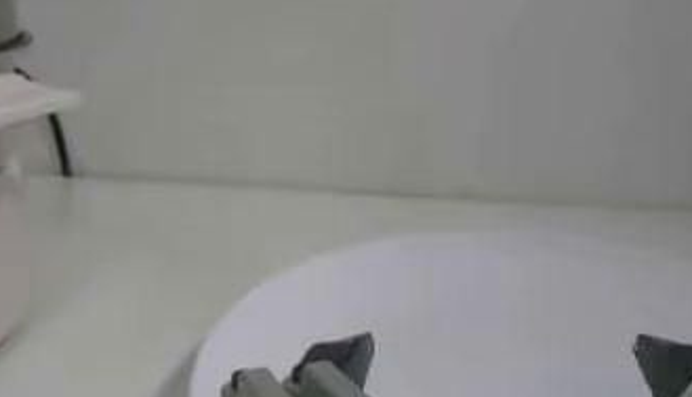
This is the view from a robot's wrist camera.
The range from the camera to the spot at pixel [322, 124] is 25 inches.
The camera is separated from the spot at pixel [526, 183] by 25 inches.
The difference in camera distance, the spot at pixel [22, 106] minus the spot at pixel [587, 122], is -11 inches.
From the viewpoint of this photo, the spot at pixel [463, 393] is 13 inches away.
